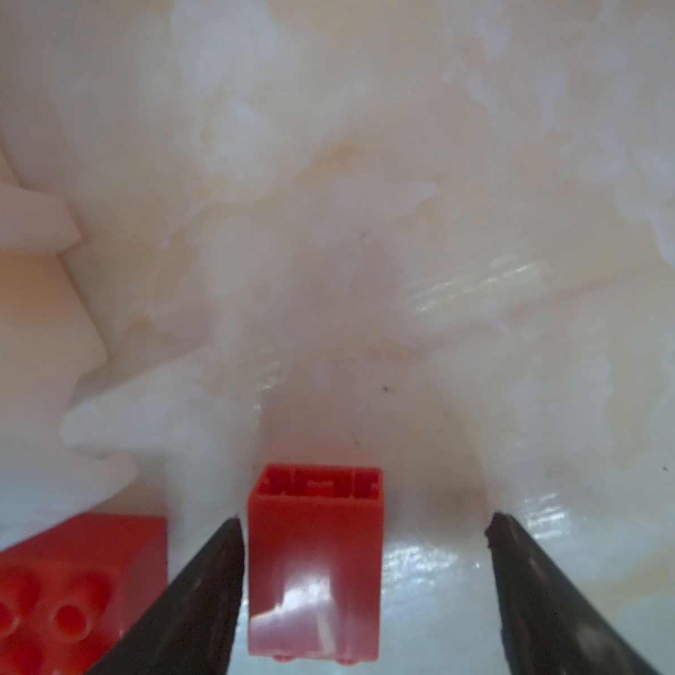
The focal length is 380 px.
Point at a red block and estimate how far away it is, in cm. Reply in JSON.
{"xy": [314, 507], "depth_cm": 8.3}
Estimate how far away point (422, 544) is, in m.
0.103
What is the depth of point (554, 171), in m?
0.092
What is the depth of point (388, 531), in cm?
10.2
